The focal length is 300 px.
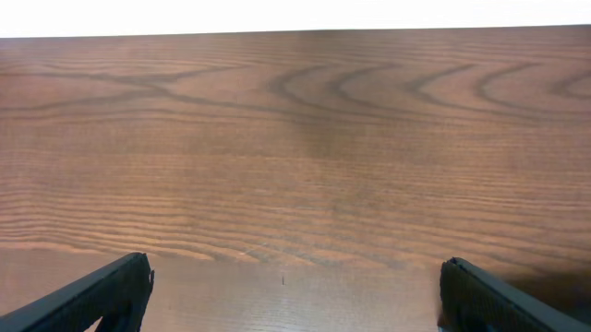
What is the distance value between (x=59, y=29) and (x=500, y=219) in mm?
746

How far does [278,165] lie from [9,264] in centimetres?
40.3

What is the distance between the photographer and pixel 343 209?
0.398 meters

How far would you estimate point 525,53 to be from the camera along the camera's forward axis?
1.428 ft

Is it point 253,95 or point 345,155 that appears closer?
point 345,155

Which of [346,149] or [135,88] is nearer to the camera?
[346,149]

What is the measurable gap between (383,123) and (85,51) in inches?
20.33

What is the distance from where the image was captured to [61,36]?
52.8 centimetres

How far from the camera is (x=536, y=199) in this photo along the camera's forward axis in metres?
0.379

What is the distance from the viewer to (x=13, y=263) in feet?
1.372

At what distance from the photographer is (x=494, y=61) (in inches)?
17.18

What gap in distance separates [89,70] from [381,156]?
499 mm

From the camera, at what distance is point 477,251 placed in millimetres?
368

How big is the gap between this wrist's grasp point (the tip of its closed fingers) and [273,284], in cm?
30.8

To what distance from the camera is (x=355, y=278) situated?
0.372m

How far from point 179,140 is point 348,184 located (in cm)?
25.8

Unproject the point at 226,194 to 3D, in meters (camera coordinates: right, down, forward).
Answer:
(-0.099, 0.039, 0.419)

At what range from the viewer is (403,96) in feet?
1.426

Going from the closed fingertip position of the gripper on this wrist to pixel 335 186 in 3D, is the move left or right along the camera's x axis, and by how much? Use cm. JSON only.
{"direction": "right", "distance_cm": 5.2}

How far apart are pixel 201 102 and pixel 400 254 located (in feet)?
1.175

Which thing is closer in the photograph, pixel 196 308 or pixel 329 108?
pixel 196 308

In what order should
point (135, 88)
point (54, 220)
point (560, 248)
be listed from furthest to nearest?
point (135, 88)
point (54, 220)
point (560, 248)

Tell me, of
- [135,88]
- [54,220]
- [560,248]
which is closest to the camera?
[560,248]

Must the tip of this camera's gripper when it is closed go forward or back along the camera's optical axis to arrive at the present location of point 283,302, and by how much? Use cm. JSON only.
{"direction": "forward", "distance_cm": 27.7}

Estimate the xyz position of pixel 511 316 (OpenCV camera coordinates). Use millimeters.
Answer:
(47, 33, 65)

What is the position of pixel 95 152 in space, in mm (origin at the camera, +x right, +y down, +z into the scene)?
(-311, -21, 457)

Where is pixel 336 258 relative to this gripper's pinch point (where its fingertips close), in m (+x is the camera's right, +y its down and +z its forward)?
(0.050, 0.084, 0.286)
